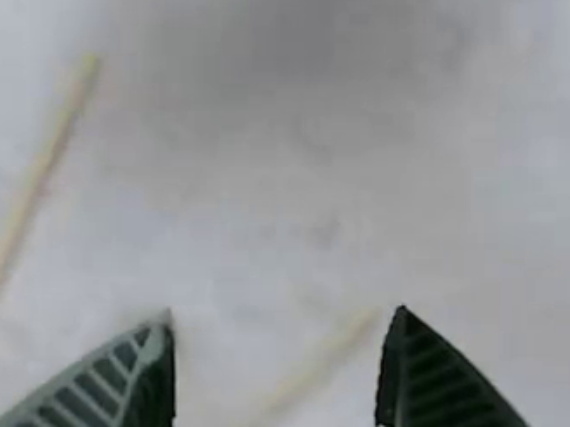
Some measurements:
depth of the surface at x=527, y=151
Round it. Its depth is about 22cm.
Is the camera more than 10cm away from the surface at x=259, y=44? Yes.
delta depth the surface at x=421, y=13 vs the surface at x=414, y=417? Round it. Roughly 13cm farther from the camera.
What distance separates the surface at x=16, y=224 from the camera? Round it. Approximately 27cm.
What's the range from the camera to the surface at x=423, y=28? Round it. The depth is 23cm.
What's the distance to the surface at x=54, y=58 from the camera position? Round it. The surface at x=54, y=58 sits about 27cm away.
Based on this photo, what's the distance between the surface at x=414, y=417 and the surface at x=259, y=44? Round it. About 16cm apart.
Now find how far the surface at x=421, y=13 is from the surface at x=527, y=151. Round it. Approximately 5cm.
